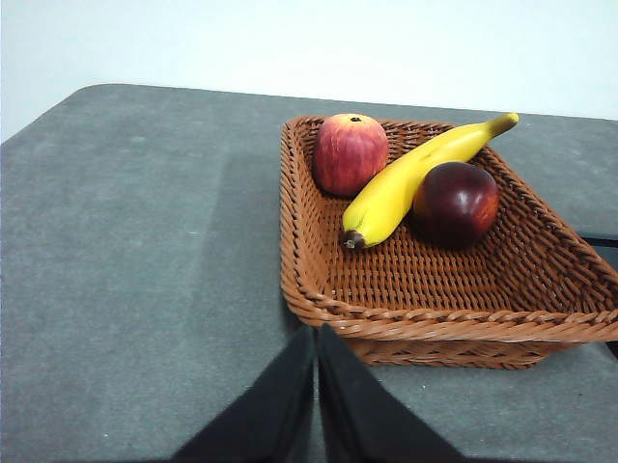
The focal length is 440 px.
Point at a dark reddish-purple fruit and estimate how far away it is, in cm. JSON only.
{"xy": [454, 203], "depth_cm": 32.9}
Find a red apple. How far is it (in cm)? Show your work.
Location: (350, 152)
Opposite edges: (350, 114), (350, 197)
Apparent size = 197 - 114 = 83 px
Actual size ≈ 7.5 cm
Depth = focal length × actual size / apparent size = 440 × 7.5 / 83 = 39.8 cm
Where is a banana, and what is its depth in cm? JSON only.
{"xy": [416, 178], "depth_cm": 37.1}
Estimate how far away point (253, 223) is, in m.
0.384
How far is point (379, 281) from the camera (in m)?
0.323
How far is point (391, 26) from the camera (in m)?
0.651
